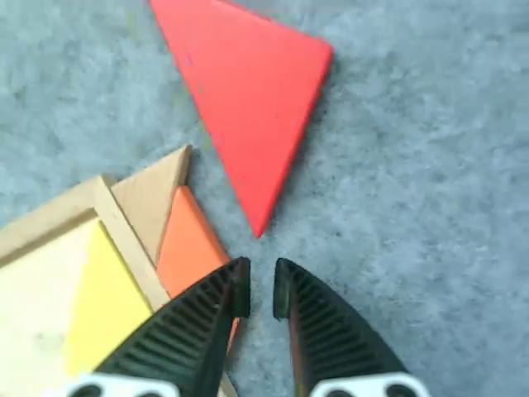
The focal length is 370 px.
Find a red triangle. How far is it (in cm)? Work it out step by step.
Position in the image: (249, 92)
Opposite edges: (201, 119), (331, 60)
Size in pixels = √((331 - 201)² + (119 - 60)²) = 143 px
Physical size ≈ 4.7 cm
Distance from the camera = focal length · physical size / size in pixels = 370 · 4.7 / 143 = 12.2 cm
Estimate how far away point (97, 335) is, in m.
0.152
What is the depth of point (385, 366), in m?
0.083
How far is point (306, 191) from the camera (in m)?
0.135
